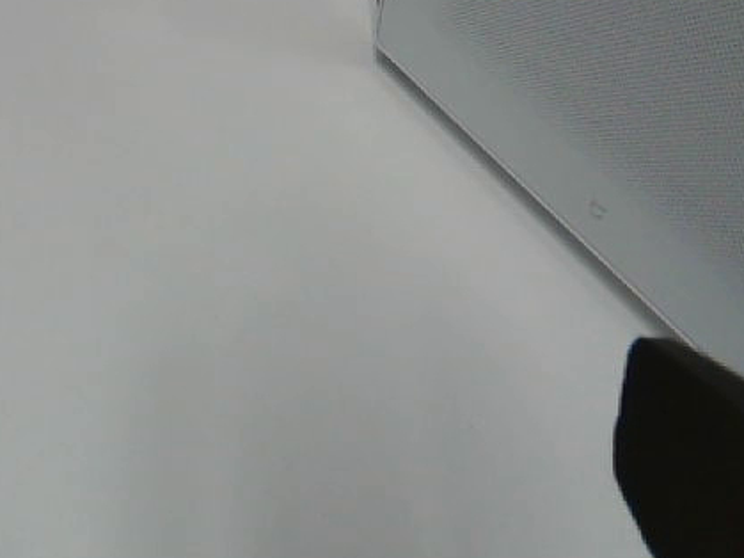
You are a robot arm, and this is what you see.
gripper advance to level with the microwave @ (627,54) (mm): 260
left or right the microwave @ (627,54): right
